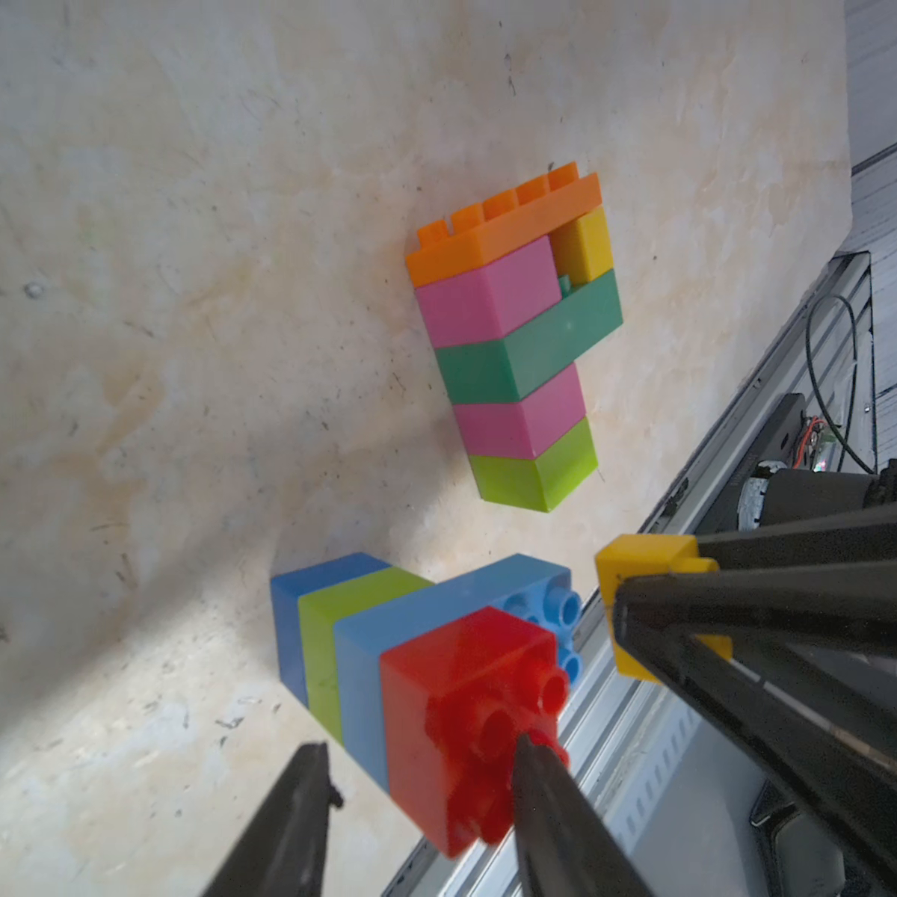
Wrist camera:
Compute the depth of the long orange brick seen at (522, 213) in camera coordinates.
approx. 141 mm
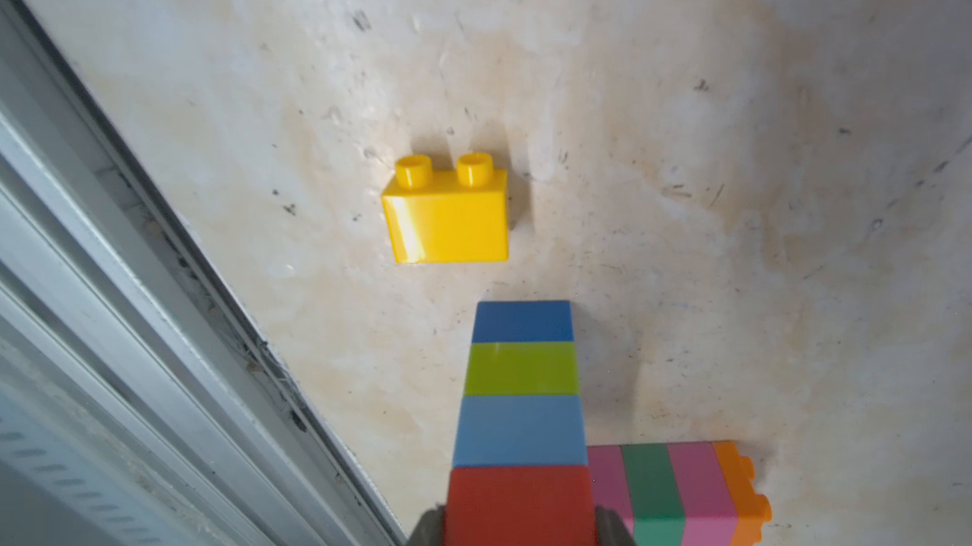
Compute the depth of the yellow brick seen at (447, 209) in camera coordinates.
approx. 108 mm
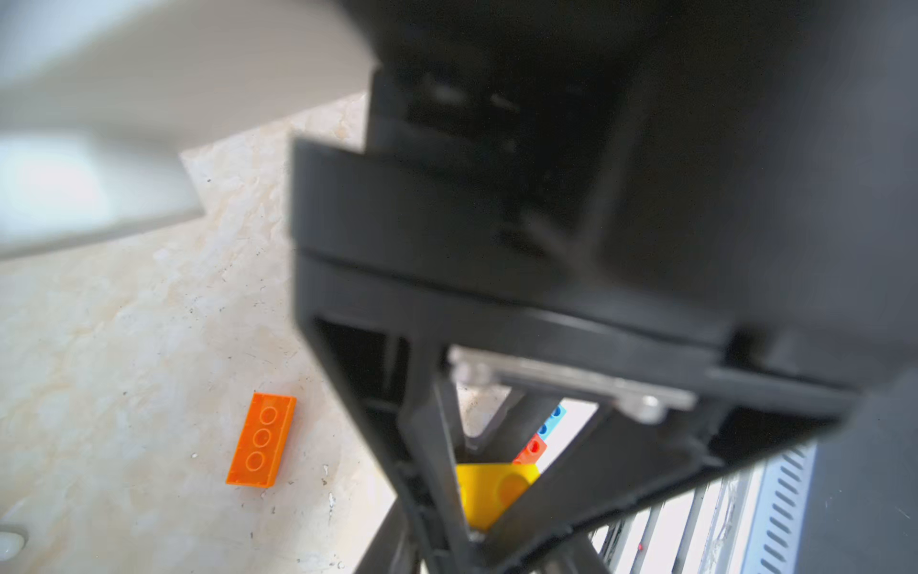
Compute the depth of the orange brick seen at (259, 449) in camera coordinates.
approx. 244 mm
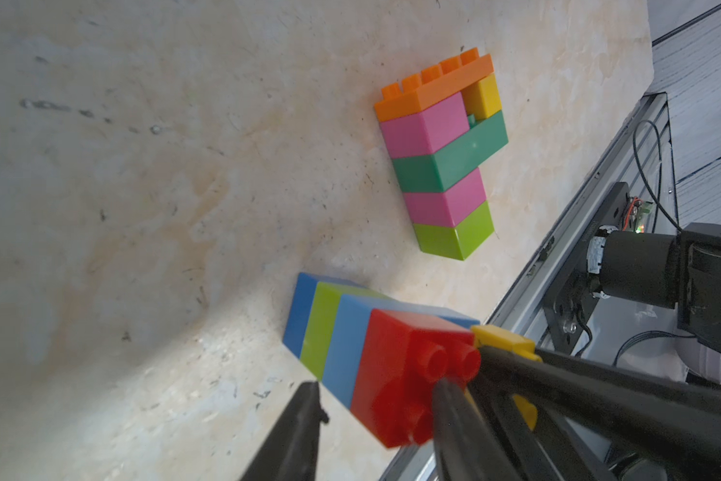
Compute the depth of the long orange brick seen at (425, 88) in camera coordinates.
approx. 142 mm
